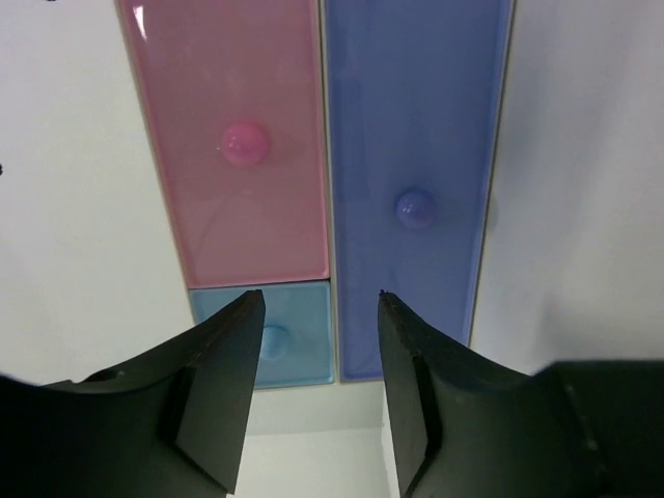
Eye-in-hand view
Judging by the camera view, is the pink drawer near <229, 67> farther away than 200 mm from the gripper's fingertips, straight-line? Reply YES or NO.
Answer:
NO
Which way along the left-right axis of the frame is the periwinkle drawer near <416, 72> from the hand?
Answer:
Right
